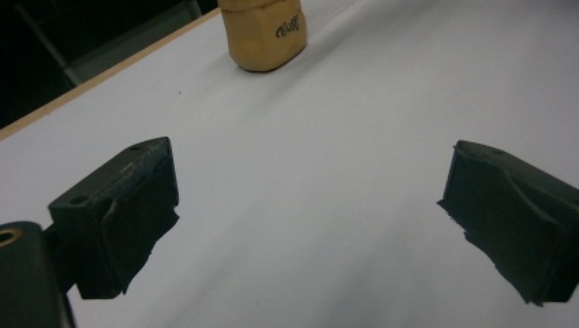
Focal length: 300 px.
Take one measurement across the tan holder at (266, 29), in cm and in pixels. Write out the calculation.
Physical span ≈ 7.9 cm
Opposite edges: (228, 35), (306, 35)
Apparent span = 306 - 228 = 78 px
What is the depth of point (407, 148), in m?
0.187
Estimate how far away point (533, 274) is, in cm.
6.4
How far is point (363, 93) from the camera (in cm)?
23.7
